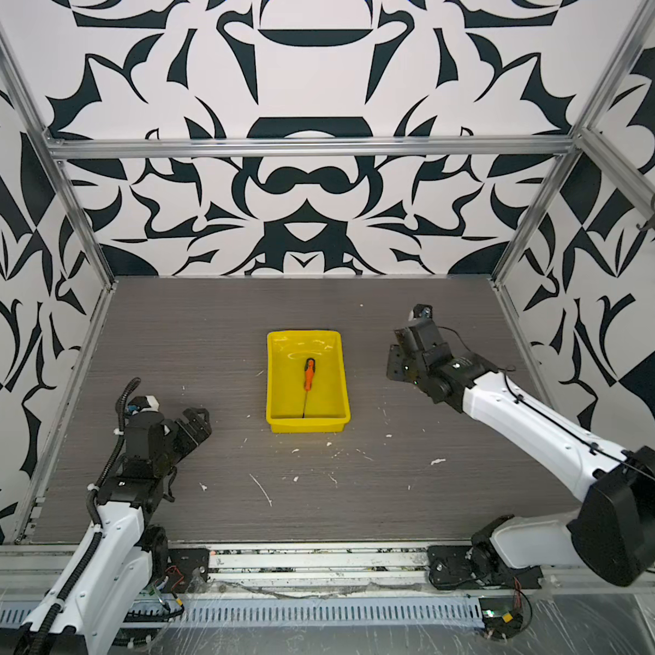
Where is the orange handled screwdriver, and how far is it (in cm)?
(310, 367), 100.7 cm
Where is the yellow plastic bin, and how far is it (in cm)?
(307, 392), 98.3 cm
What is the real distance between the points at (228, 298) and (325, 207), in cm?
39.5
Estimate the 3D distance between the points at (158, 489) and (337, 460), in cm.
39.5
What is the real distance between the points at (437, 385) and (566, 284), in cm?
62.6
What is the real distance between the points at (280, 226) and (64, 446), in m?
0.758
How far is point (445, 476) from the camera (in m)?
0.868
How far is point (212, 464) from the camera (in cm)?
89.0
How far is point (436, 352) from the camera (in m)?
0.648
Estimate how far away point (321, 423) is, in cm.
87.7
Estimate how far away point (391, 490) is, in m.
0.850
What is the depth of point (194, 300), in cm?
123.6
